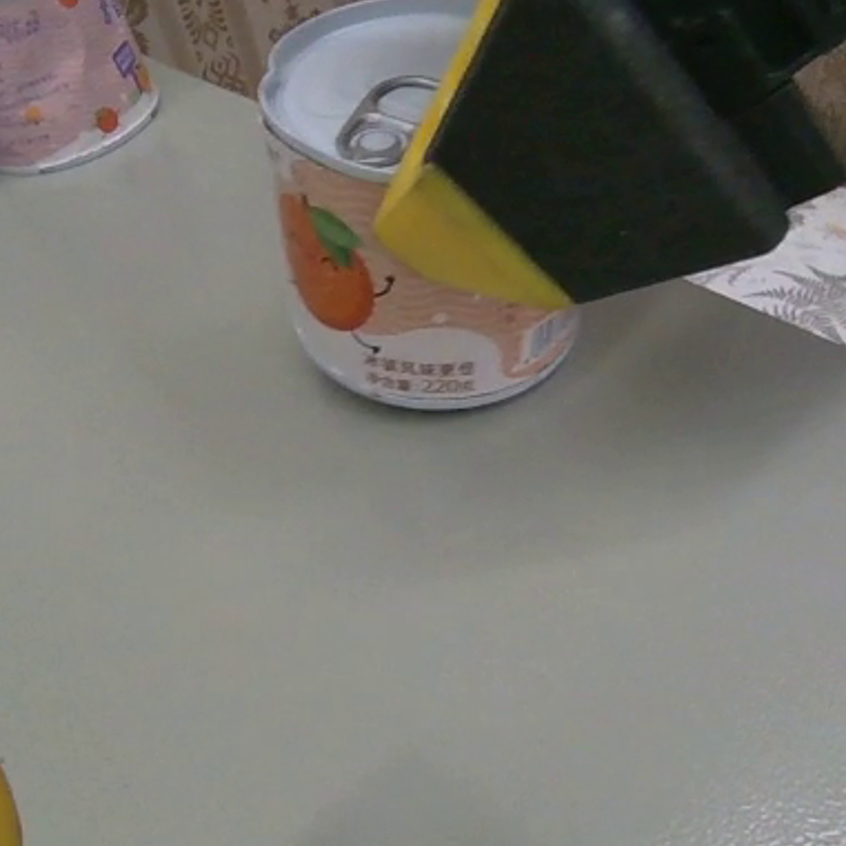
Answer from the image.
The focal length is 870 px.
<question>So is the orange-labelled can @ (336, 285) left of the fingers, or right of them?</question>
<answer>left</answer>
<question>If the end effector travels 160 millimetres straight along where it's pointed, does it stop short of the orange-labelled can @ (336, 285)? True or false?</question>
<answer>false</answer>
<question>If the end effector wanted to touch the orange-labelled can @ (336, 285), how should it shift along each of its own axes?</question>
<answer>left 22 millimetres, up 29 millimetres and forward 116 millimetres</answer>
